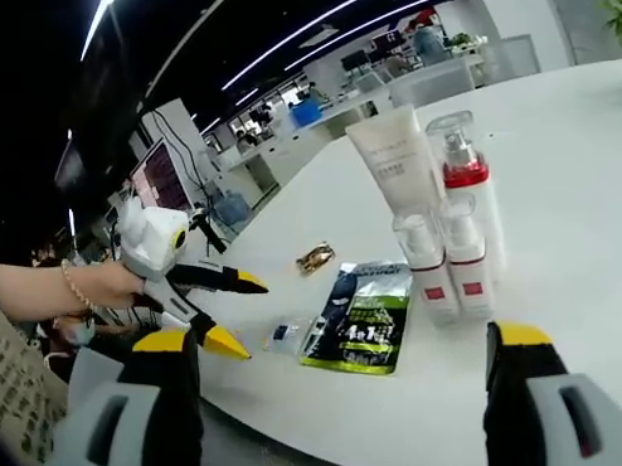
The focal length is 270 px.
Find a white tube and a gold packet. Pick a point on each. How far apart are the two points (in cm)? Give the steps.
White tube: pixel (389, 141), depth ≈ 20.1 cm
Gold packet: pixel (322, 252), depth ≈ 44.0 cm
Offset in the image plane ≈ 14.1 cm
Depth offset = 44.0 − 20.1 = 23.9 cm
Straight-line distance = √(offset in the image plane² + depth offset²) = √(14.1² + 23.9²) = 27.7 cm
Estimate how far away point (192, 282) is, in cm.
27.8
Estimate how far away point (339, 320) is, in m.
0.29
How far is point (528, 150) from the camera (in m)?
0.38
